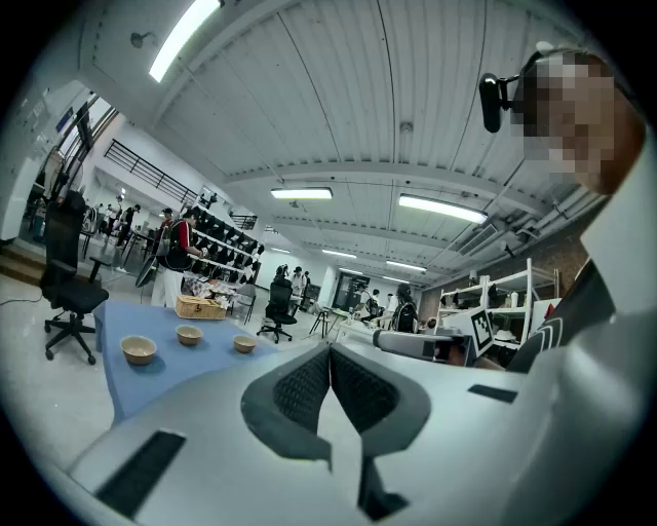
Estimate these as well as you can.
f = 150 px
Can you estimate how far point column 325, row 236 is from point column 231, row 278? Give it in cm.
296.8 centimeters
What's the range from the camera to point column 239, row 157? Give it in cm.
231.5 centimeters
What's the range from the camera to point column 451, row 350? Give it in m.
0.165 meters
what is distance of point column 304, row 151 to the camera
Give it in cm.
197.5 centimeters
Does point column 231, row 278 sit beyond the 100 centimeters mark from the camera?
yep
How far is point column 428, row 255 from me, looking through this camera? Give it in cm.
394.1 centimeters
